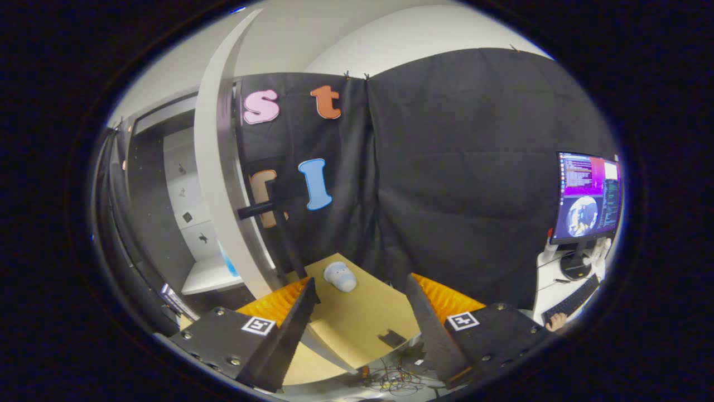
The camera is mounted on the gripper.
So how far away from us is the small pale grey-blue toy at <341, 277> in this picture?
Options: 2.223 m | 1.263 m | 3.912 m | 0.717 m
0.717 m
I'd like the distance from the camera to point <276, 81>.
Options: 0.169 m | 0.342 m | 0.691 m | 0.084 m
0.691 m
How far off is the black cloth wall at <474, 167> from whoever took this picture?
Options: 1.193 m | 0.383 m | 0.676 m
0.676 m
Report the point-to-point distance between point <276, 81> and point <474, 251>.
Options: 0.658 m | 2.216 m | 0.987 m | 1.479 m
1.479 m
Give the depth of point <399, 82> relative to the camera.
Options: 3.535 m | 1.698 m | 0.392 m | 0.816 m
0.816 m
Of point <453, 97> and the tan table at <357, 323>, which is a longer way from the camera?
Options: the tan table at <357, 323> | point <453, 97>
point <453, 97>
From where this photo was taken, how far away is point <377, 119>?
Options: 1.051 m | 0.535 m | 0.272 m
1.051 m
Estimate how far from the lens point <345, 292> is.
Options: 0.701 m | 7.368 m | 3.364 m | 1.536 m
0.701 m
